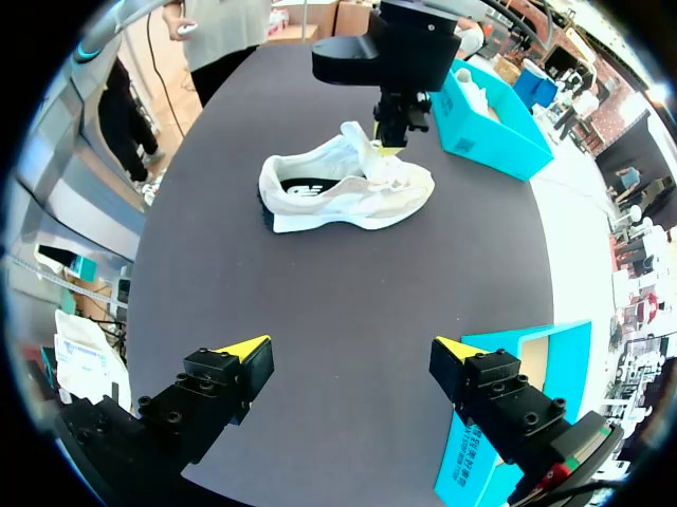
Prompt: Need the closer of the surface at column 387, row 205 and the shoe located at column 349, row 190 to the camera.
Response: the shoe located at column 349, row 190

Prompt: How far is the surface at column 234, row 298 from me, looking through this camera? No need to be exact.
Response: approx. 31cm

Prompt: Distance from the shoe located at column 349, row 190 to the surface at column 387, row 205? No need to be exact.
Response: approx. 7cm

